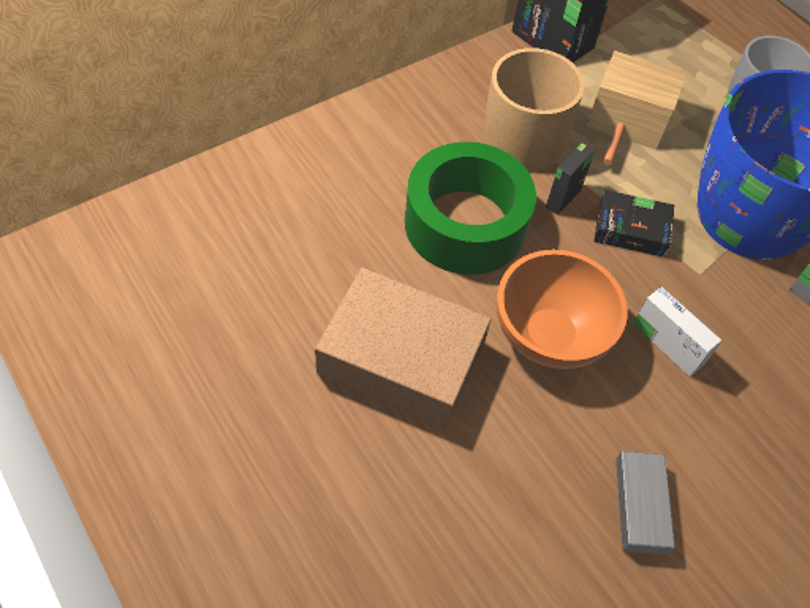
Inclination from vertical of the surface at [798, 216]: 5 degrees
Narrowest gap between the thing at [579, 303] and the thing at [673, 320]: 20 millimeters
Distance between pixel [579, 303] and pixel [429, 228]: 142 millimeters
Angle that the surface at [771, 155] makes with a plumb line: 14 degrees
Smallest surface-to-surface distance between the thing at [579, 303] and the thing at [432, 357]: 7 millimeters
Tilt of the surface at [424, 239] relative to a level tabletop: 90 degrees
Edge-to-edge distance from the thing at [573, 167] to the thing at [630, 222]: 21 millimeters
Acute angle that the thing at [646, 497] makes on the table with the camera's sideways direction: 86 degrees
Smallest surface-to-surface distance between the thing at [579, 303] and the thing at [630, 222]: 56 millimeters
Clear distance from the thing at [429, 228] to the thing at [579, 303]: 22 millimeters
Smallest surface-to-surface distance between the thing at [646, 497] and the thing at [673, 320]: 85 millimeters
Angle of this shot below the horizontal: 58 degrees
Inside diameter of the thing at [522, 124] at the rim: 75 millimeters
